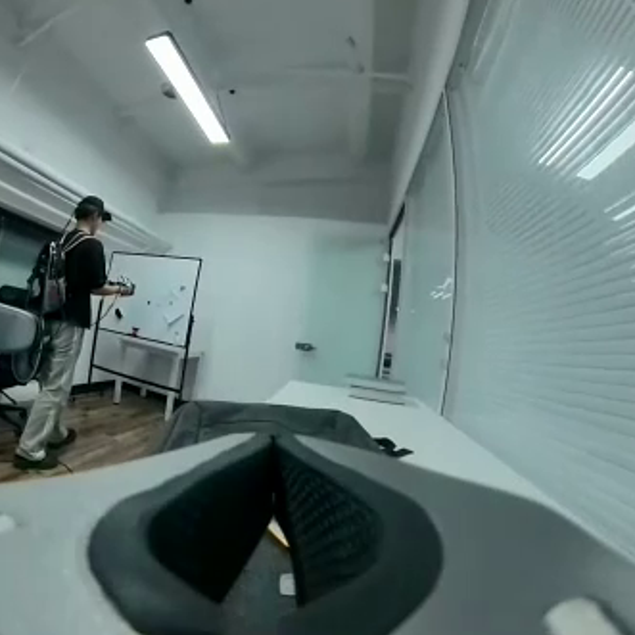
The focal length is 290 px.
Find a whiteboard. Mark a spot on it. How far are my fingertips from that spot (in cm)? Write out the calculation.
Where the fingertips would meet: pixel (260, 427), depth: about 10.7 cm
Whiteboard: pixel (156, 311), depth: about 288.3 cm
Forward = object depth - fingertip depth = 288.3 - 10.7 = 277.6 cm
Right of the fingertips: about -126.5 cm
Down from the fingertips: about 15.7 cm
Straight-line distance = sqrt(forward^2 + right^2 + down^2) = sqrt(277.6^2 + (-126.5)^2 + 15.7^2) = 305.5 cm
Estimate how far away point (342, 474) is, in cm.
7.1
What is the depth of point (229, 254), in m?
3.521
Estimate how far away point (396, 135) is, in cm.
294.6
